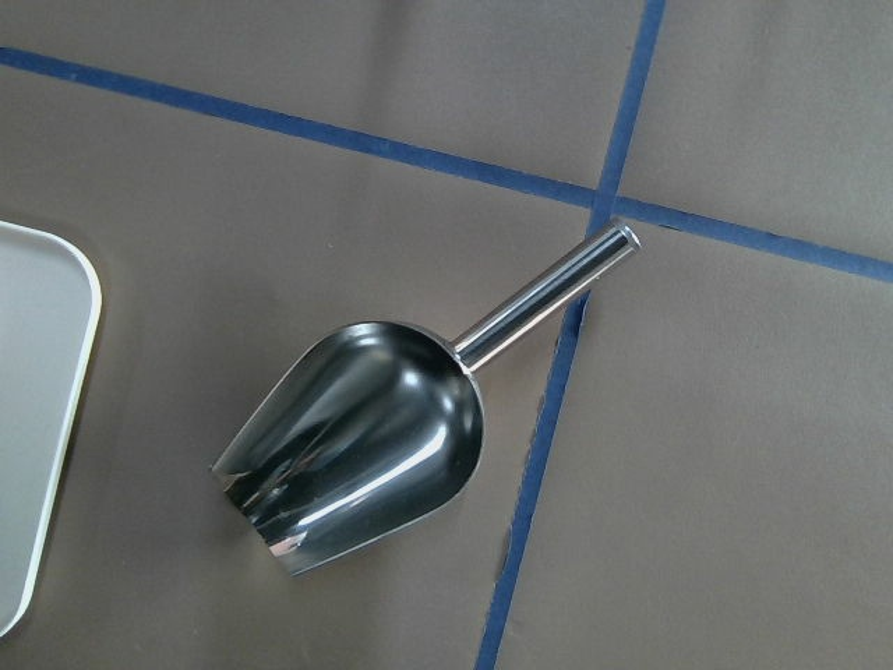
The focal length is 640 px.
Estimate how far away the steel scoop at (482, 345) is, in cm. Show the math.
Actual size ≈ 23.2 cm
Opposite edges: (251, 520), (632, 234)
Apparent size = √((632 - 251)² + (520 - 234)²) = 476 px
Depth = focal length · actual size / apparent size = 640 · 23.2 / 476 = 31.2 cm
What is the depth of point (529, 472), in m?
0.34
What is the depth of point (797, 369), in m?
0.34
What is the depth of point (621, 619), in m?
0.34
